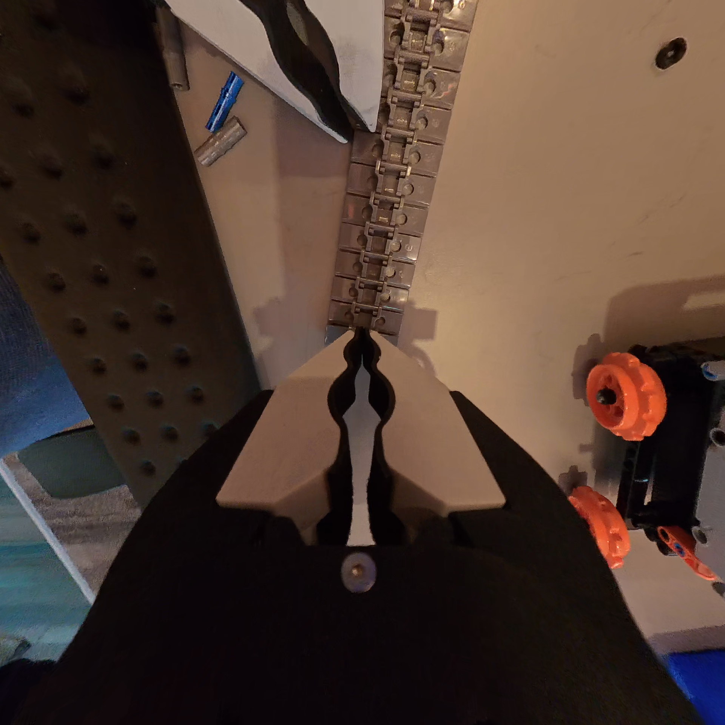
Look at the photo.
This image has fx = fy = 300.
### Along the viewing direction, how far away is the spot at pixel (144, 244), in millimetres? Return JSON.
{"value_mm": 134}

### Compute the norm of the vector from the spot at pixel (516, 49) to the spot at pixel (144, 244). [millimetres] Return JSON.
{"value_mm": 171}

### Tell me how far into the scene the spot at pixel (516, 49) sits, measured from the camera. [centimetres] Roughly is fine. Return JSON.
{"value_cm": 12}

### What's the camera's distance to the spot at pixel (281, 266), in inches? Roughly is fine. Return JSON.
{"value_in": 6}

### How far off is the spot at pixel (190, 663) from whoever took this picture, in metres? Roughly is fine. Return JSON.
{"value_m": 0.04}

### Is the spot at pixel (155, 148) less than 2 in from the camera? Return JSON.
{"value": false}

